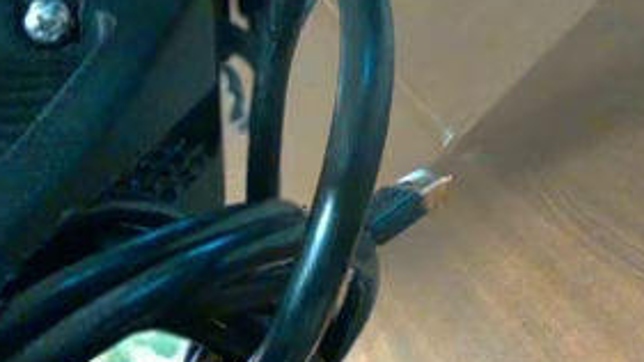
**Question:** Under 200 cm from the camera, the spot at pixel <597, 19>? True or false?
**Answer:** true

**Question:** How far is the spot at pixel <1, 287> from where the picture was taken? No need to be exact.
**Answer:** 9 cm

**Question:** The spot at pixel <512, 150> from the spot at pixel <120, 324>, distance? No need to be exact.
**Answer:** 84 cm

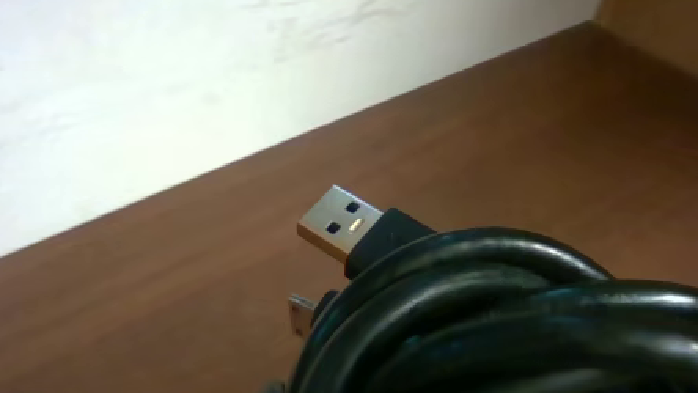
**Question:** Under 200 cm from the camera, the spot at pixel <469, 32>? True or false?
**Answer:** true

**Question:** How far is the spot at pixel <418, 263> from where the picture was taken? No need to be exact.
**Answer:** 9 cm

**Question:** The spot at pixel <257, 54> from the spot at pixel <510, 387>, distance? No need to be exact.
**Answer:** 52 cm

